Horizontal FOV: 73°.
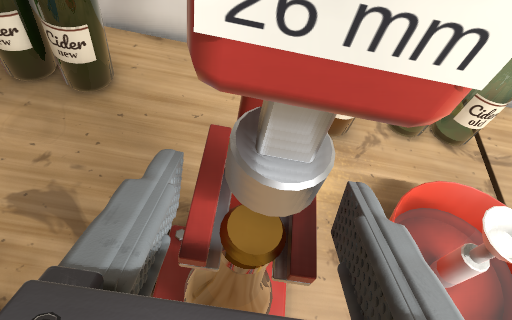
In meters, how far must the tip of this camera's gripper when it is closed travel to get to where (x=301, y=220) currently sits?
0.026

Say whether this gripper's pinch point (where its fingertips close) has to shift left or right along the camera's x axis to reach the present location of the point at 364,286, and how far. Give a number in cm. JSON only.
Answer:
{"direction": "right", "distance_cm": 3.4}

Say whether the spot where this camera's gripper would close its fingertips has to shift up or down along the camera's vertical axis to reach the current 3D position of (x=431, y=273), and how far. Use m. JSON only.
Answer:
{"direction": "down", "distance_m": 0.018}

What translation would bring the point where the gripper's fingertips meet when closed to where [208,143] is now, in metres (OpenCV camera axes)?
(-0.027, -0.024, 0.027)

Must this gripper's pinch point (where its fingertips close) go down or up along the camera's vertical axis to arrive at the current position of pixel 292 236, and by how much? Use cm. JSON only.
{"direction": "down", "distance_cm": 2.0}

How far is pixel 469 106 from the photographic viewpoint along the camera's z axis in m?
0.508

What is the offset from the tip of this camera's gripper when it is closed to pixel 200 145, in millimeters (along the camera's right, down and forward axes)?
(-81, -35, 334)

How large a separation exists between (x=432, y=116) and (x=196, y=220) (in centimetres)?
11.2

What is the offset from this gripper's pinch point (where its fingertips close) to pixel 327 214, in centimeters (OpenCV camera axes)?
(9.2, 5.7, 30.3)

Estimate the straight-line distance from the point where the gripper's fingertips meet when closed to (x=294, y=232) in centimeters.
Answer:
2.5

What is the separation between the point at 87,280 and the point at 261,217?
0.097 m

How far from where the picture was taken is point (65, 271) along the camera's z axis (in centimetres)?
7.5

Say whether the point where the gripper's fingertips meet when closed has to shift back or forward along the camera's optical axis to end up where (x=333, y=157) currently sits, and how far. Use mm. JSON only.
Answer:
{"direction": "back", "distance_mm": 45}

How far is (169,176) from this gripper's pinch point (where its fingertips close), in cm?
4.5

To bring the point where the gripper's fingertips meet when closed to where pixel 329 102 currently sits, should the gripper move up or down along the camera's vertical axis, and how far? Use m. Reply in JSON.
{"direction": "up", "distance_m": 0.026}

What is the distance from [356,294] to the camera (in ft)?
0.390

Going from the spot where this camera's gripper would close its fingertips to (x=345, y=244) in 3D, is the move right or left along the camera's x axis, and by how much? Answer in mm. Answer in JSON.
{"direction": "right", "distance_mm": 33}

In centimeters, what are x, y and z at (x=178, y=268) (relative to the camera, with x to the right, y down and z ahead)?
(-8.4, 11.7, 37.2)

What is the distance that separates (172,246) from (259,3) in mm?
367

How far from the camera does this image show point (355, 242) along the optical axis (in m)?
0.128
